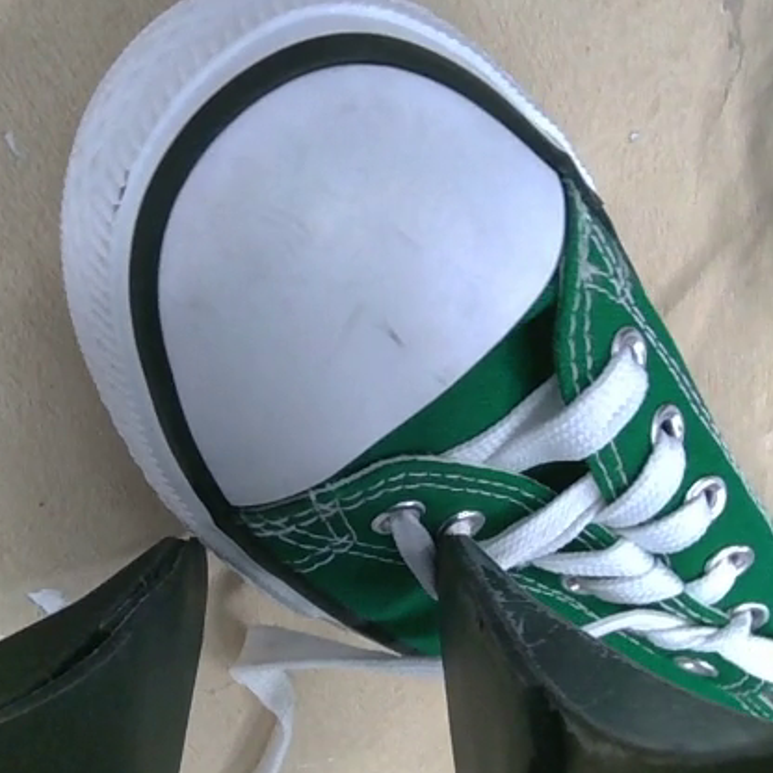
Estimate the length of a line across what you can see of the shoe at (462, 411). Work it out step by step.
Real size ≈ 8.1 cm
Endpoints: (248, 577), (637, 276)
Size in the image = sqrt((637 - 248)^2 + (577 - 276)^2) = 492 px
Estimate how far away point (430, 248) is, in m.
0.109
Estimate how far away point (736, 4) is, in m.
0.171
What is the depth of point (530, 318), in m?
0.120
